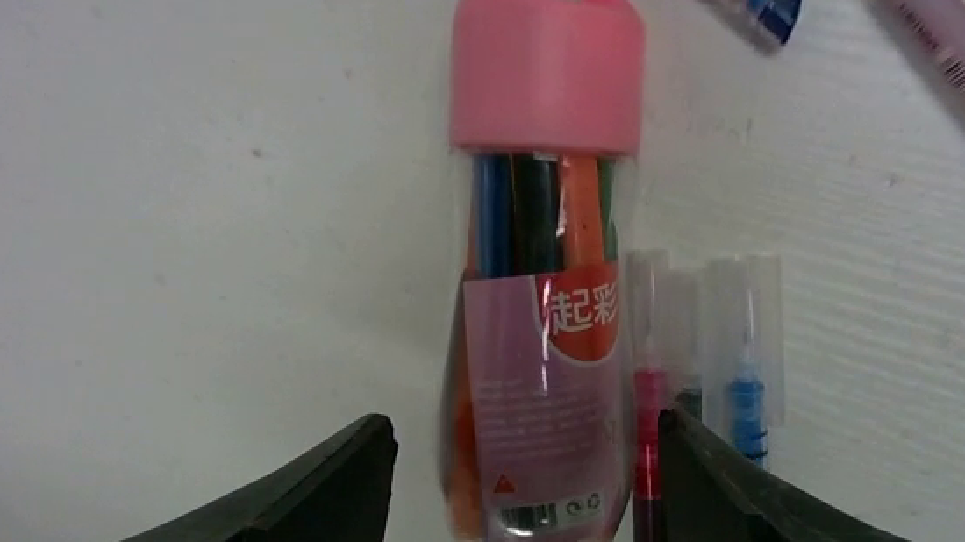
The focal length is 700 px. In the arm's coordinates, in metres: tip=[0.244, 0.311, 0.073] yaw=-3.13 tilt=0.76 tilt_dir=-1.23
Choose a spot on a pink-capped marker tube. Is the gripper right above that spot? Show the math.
Pink-capped marker tube: at (543, 262)
Where the gripper would land: (525, 425)
Error right in the image ≈ 0.003 m
Error up in the image ≈ 0.034 m
Image right, in the arm's axes = (cos(yaw), sin(yaw)) = (cos(-3.13), sin(-3.13)) = (-1.000, -0.012)
Image up, in the arm's axes = (-sin(yaw), cos(yaw)) = (0.012, -1.000)
Move = error right × image right + error up × image up = 0.003 × (-1.000, -0.012) + 0.034 × (0.012, -1.000) = (-0.003, -0.034) m
Target = tip + move = (0.244, 0.311) + (-0.003, -0.034) = (0.241, 0.277) m
Length of the move = √((-0.003)² + (-0.034)²) = 0.034 m
Lined up (within 0.02 m)? 0.034 ≥ 0.02, so no
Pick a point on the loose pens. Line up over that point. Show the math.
Loose pens: at (648, 507)
Where the gripper would land: (525, 425)
Error right in the image ≈ 0.023 m
Error up in the image ≈ -0.029 m
Image right, in the arm's axes = (cos(yaw), sin(yaw)) = (cos(-3.13), sin(-3.13)) = (-1.000, -0.012)
Image up, in the arm's axes = (-sin(yaw), cos(yaw)) = (0.012, -1.000)
Move = error right × image right + error up × image up = 0.023 × (-1.000, -0.012) + (-0.029) × (0.012, -1.000) = (-0.023, 0.029) m
Target = tip + move = (0.244, 0.311) + (-0.023, 0.029) = (0.221, 0.340) m
Length of the move = √((-0.023)² + 0.029²) = 0.037 m
Lined up before the move (within 0.02 m)? 0.037 ≥ 0.02, so no
